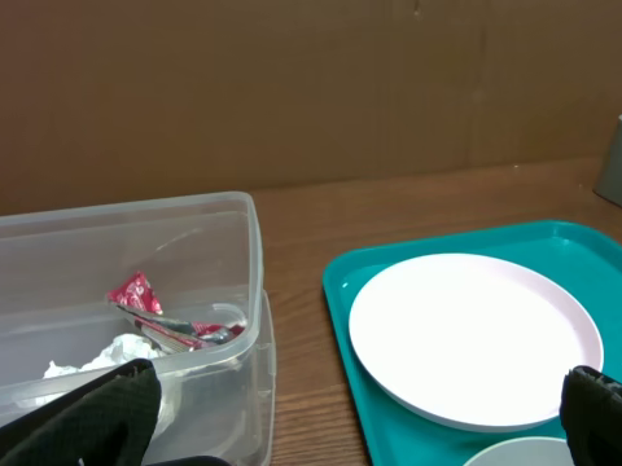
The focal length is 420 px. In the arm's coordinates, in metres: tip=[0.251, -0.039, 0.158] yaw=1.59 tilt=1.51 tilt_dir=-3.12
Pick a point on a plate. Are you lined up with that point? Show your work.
Plate: at (472, 334)
Going straight down, the gripper lands: below the picture
Error right in the picture: about 0.087 m
Error up in the picture: about 0.189 m
Picture right, in the arm's axes = (cos(yaw), sin(yaw)) = (cos(1.59), sin(1.59)) = (-0.019, 1.000)
Picture up, in the arm's axes = (-sin(yaw), cos(yaw)) = (-1.000, -0.019)
Move = error right * picture right + error up * picture up = 0.087 * (-0.019, 1.000) + 0.189 * (-1.000, -0.019) = (-0.191, 0.083) m
New position = tip + move = (0.251, -0.039) + (-0.191, 0.083) = (0.060, 0.044) m
Length of the move = sqrt((-0.191)^2 + 0.083^2) = 0.208 m
Lined up (within 0.02 m)? 0.208 >= 0.02, so no
